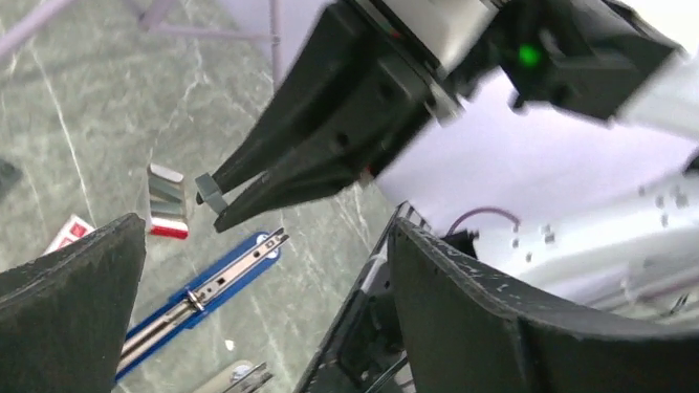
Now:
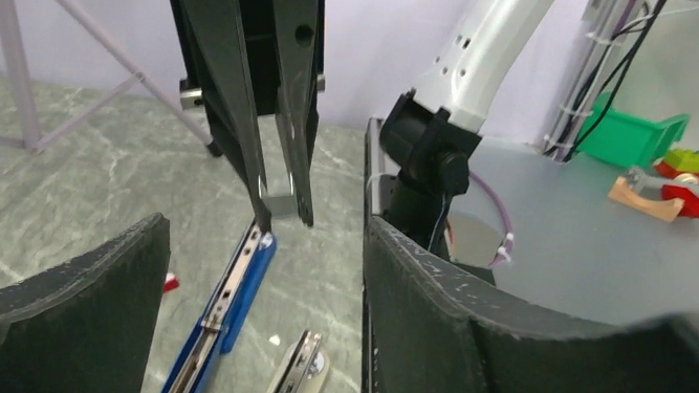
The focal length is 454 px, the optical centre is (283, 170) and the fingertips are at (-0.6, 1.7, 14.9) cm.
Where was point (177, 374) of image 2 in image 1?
[148, 324]
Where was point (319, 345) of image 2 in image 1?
[261, 377]
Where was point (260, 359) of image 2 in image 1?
[209, 353]
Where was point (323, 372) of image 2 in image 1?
out of view
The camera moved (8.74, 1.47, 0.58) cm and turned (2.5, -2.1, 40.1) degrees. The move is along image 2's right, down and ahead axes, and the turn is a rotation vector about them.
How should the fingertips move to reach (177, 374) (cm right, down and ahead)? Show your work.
Same point in image 1: (148, 324)
Lens distortion: small
Without the rotation = (148, 324) rotated by (-2.5, 2.1, -40.1) degrees = (301, 390)
Disparity in x = 301 - 177 = 124 px
Pixels from centre = 301 - 283 = 18 px
Depth = (focal length · move right - pixels from centre · move ahead) / disparity = (454 · 8.74 - 18 · 0.58) / 124 = (3967.96 - 10.44) / 124 = 3957.52 / 124 = 31.9 cm
Right of the camera ≈ -7.5 cm
Down from the camera ≈ 14.5 cm
Offset = (right, down, depth) - fingertips = (-7.5, 14.5, 31.9) - (-0.6, 1.7, 14.9) = (-6.9, 12.8, 17.0) cm
Between the fingers? no
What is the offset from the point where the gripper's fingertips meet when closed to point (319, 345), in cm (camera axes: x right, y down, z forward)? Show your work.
Same point in image 1: (261, 377)
Lens distortion: small
Without the rotation = (261, 377) rotated by (-2.5, 2.1, -40.1) degrees = (425, 360)
Disparity in x = 425 - 319 = 106 px
Pixels from centre = 425 - 283 = 142 px
Depth = (focal length · move right - pixels from centre · move ahead) / disparity = (454 · 8.74 - 142 · 0.58) / 106 = (3967.96 - 82.36) / 106 = 3885.6 / 106 = 36.7 cm
Right of the camera = (x - centre x) · depth / focal length = (319 - 283) · 36.7 / 454 = 2.9 cm
Down from the camera = (y - centre y) · depth / focal length = (345 - 170) · 36.7 / 454 = 14.1 cm
Offset = (right, down, depth) - fingertips = (2.9, 14.1, 36.7) - (-0.6, 1.7, 14.9) = (3.5, 12.4, 21.8) cm
Between the fingers? no
